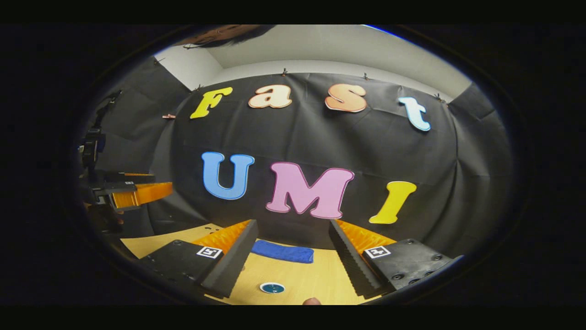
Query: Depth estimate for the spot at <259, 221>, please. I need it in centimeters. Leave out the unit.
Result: 76.3
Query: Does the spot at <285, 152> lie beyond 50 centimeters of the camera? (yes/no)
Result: yes
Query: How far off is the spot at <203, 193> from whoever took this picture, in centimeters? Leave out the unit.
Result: 79.9
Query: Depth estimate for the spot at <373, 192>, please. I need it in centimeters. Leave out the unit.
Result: 65.8
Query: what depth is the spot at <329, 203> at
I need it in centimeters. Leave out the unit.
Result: 69.3
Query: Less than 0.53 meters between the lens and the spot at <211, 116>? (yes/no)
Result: no
